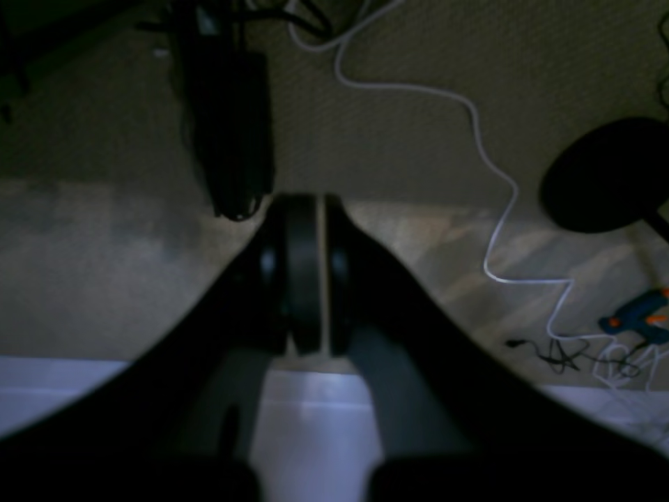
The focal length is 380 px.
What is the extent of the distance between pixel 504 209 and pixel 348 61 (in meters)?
0.162

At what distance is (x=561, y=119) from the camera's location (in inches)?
9.60

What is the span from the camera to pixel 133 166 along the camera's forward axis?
22.6cm

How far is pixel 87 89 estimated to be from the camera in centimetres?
19.3

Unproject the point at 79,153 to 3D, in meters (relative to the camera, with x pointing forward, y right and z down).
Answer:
(0.218, -0.150, -0.058)

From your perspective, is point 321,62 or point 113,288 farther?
point 113,288

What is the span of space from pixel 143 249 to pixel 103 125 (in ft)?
0.306

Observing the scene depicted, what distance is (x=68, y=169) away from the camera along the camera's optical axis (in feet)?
0.735

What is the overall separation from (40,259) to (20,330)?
0.106m

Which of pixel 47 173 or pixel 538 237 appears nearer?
pixel 47 173

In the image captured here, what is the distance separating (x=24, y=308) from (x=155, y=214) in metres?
0.167

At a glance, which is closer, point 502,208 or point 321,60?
point 321,60

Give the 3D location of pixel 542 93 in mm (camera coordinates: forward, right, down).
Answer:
(232, 124, -94)

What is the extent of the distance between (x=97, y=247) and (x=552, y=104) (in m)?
0.316

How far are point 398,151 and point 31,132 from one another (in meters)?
0.218

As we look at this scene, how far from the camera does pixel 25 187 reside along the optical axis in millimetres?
231

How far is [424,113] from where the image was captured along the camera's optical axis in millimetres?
235

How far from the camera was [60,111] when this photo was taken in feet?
0.657

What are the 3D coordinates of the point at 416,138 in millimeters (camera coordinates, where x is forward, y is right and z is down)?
(246, 52, -72)

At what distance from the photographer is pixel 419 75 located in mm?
219

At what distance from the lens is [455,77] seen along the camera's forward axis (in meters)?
0.221
